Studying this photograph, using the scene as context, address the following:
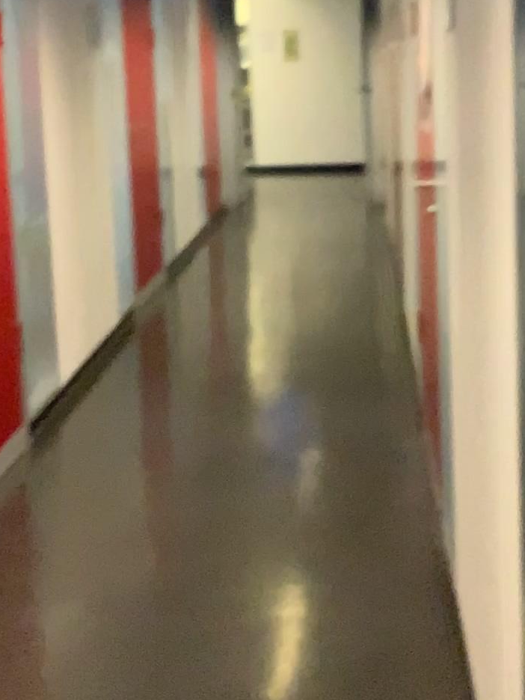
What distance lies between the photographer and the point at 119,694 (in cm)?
292

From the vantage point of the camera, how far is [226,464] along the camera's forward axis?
4.42 metres

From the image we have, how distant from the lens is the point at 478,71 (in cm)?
210

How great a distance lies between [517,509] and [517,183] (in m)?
0.48

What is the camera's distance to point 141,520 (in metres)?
3.93

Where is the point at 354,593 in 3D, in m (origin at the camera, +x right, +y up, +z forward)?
(0.25, -0.64, 3.31)

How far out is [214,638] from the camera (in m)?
3.14

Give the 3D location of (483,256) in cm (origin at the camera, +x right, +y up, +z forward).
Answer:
(40, 17, 219)

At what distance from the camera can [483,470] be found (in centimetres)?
241

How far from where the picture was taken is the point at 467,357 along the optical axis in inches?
97.9

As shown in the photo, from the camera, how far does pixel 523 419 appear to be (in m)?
1.74

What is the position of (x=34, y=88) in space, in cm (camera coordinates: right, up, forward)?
(-87, 100, 463)

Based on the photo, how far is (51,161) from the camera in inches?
191
